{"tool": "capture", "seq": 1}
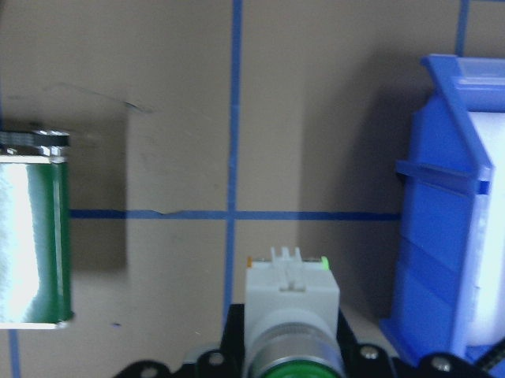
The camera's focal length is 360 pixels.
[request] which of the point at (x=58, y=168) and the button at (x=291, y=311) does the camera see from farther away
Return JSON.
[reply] {"answer": "point at (x=58, y=168)"}
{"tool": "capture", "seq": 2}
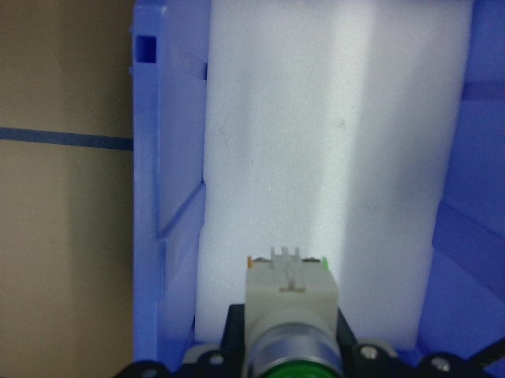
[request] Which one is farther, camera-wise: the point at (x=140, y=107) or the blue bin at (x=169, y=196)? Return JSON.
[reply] {"answer": "blue bin at (x=169, y=196)"}
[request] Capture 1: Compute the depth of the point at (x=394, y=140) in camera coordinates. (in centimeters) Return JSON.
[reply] {"answer_cm": 39.5}
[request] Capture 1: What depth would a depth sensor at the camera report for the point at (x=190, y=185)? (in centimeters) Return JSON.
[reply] {"answer_cm": 38.8}
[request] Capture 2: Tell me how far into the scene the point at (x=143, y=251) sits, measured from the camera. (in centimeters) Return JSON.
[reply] {"answer_cm": 19.0}
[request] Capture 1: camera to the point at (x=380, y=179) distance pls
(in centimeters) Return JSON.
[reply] {"answer_cm": 40.1}
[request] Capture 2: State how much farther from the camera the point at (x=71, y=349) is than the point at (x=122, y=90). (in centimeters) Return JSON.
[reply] {"answer_cm": 5.1}
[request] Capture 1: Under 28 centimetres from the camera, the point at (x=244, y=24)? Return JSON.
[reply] {"answer": false}
